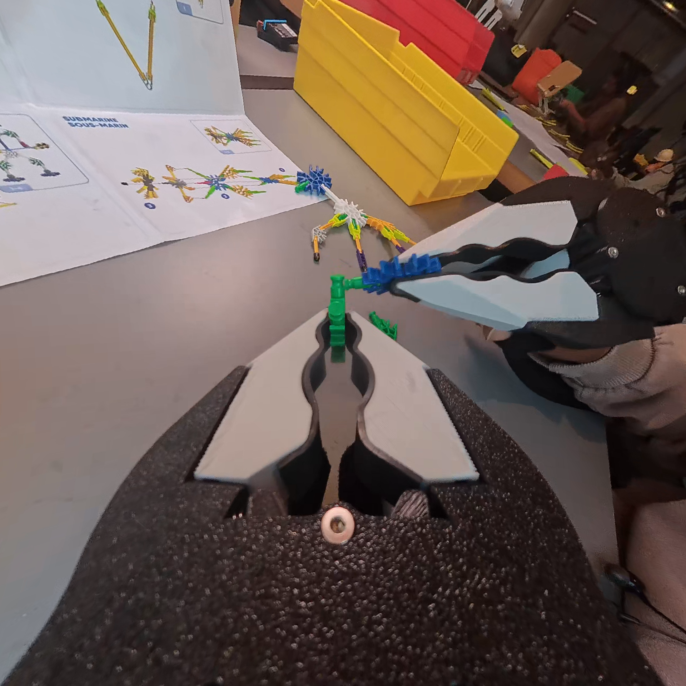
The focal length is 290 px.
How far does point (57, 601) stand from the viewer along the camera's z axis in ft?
0.338

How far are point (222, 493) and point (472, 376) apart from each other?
0.817 ft

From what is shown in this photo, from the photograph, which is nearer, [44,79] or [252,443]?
[252,443]

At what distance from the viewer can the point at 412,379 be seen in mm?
92

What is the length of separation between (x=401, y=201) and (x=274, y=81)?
26.7cm

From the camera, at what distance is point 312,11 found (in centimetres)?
35.3

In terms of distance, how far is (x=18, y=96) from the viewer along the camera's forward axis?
8.09 inches

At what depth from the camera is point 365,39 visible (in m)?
0.448

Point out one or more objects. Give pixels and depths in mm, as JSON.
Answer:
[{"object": "green plastic toothed connector", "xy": [337, 315], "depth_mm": 122}, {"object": "short green peg", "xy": [352, 284], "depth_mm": 136}]

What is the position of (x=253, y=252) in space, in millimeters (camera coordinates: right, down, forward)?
(-72, -72, 231)

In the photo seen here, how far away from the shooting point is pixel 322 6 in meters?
0.341

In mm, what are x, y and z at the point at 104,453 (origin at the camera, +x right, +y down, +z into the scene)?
(-107, 50, 130)

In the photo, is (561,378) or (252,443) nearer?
(252,443)

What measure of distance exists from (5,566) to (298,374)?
126mm

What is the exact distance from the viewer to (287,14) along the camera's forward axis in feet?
1.872

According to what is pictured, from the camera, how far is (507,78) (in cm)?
117.1

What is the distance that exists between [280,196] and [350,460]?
9.91 inches

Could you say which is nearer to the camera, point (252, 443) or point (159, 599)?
point (159, 599)
